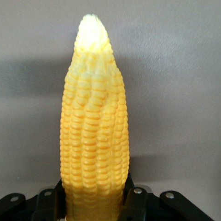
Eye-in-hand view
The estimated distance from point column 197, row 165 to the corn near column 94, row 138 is 4.2 in.
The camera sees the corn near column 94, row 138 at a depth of 4.3 in.
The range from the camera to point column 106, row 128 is 4.3 in.
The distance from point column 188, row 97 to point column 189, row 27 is 2.1 in.
